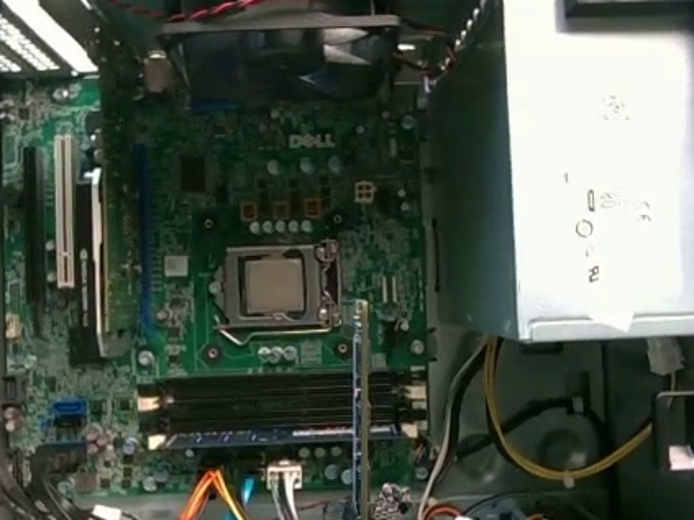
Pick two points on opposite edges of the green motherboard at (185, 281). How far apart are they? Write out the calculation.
Actual span ~ 24.1 cm
Endpoints: (5, 282), (423, 280)
Span in pixels = sqrt((423 - 5)**2 + (282 - 280)**2) = 418 px
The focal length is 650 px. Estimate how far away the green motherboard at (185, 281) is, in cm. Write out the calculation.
Depth = focal length * actual span / span in pixels = 650 * 24.1 / 418 = 37.5 cm
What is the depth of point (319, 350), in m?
0.38
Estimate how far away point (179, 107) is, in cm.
37.8
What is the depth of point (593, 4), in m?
0.23
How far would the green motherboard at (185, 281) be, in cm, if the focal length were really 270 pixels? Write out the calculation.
Depth = focal length * actual span / span in pixels = 270 * 24.1 / 418 = 15.6 cm
